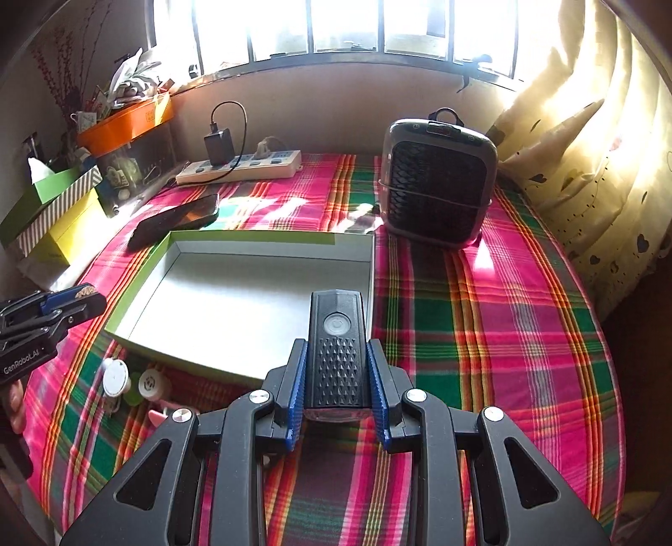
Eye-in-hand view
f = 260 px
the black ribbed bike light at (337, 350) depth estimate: 0.111 meters
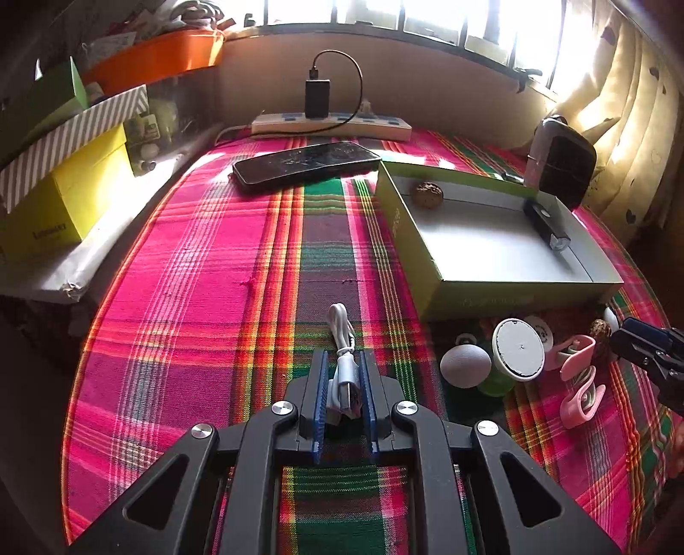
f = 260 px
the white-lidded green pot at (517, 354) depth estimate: 0.103 meters
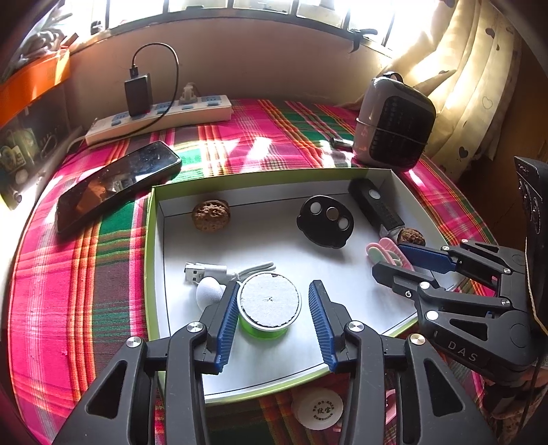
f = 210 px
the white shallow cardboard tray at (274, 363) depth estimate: 0.113 meters
